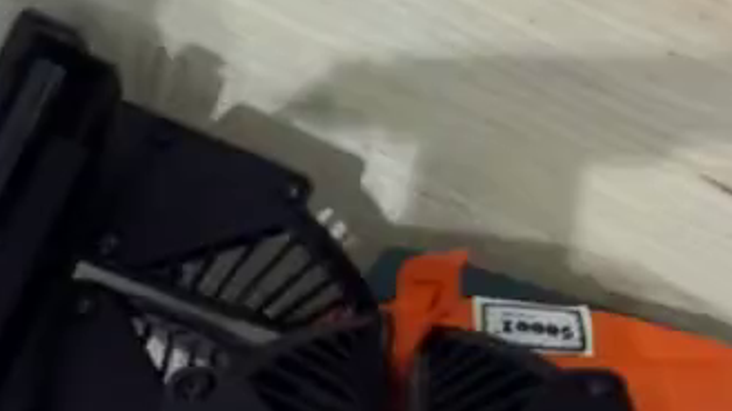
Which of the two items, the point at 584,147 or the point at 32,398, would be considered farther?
the point at 584,147

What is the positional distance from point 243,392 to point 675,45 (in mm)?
213

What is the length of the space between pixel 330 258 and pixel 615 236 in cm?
13.6

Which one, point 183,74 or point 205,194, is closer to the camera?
point 205,194

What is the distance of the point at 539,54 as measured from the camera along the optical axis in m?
0.295

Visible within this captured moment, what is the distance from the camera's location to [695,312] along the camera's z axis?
29.9cm

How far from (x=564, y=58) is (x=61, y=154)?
18.5 centimetres

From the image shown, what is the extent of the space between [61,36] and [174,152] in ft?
0.116

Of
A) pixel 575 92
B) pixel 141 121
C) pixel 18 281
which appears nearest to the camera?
pixel 18 281

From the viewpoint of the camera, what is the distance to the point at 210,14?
0.983ft

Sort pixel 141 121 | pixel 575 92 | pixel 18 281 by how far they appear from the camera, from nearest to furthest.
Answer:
pixel 18 281 < pixel 141 121 < pixel 575 92

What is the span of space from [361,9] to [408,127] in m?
0.045

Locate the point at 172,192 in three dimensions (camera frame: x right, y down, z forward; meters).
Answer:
(-0.046, -0.003, 0.197)

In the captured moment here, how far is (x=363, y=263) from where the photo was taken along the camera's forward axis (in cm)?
30.4

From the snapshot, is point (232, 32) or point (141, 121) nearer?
point (141, 121)

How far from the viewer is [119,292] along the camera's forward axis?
7.54 inches

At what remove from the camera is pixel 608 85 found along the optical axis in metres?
0.295

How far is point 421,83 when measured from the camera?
298 millimetres

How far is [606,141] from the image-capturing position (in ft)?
0.972

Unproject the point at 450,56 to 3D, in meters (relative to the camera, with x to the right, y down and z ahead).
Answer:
(0.031, -0.054, 0.297)

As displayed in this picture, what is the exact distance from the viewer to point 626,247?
0.980 feet

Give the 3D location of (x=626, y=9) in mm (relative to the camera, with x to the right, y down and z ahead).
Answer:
(93, -70, 293)

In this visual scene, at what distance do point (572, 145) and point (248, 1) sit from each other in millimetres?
128
